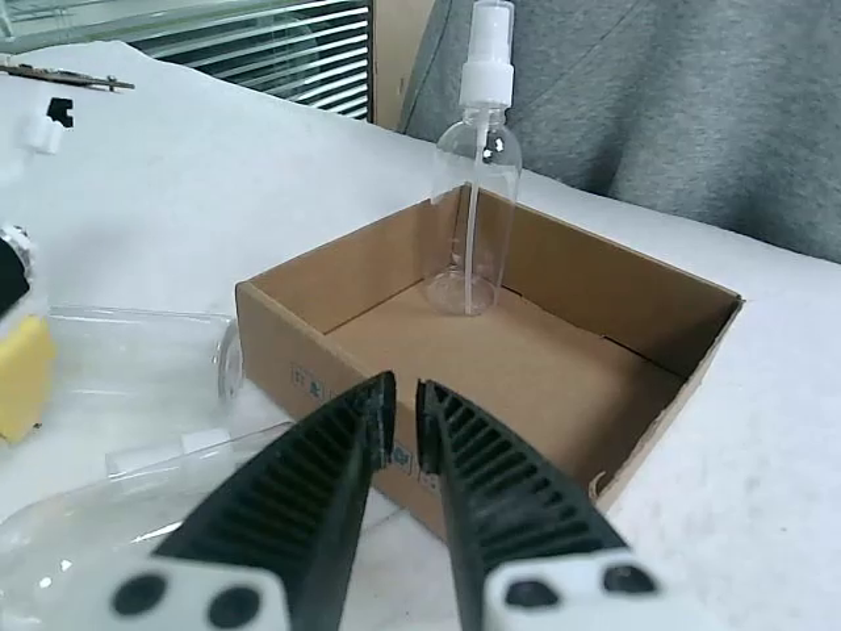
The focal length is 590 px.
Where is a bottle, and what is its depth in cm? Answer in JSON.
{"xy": [477, 151], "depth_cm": 26.6}
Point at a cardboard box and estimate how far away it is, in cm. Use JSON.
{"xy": [594, 347], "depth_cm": 30.7}
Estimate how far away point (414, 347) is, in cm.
29.5
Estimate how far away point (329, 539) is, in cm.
9.1
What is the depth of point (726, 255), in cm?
39.8
